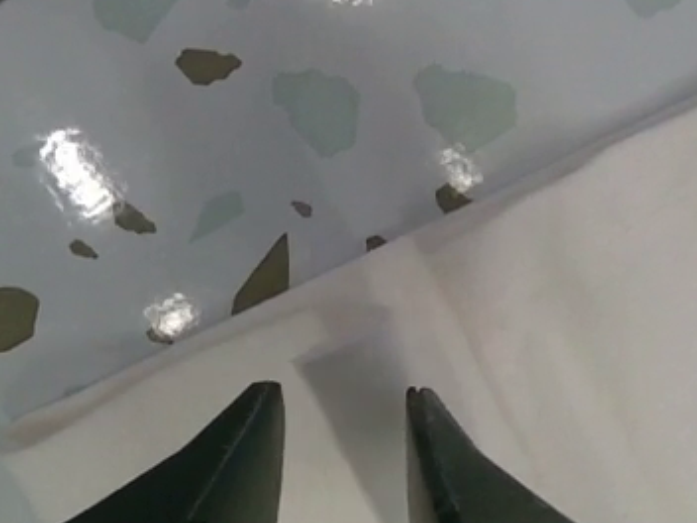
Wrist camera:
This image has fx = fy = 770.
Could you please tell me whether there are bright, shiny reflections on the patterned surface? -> Yes, there are.
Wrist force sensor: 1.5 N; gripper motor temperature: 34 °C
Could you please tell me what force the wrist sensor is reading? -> 1.5 N
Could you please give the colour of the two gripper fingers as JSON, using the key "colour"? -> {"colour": "black"}
Please compute the straight-line distance between the flat white cloth at 690,308 and the spot at 585,264. Answer in centimeters. Reply in plain English. -> It comes to 3.0 centimetres.
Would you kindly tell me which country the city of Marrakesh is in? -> Marrakesh is in Morocco.
Find the distance between the flat white cloth at 690,308 and the camera. Answer in centimeters. Reply in plain English. -> Close to 18.8 centimetres.
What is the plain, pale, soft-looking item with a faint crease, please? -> It appears to be a piece of cloth.
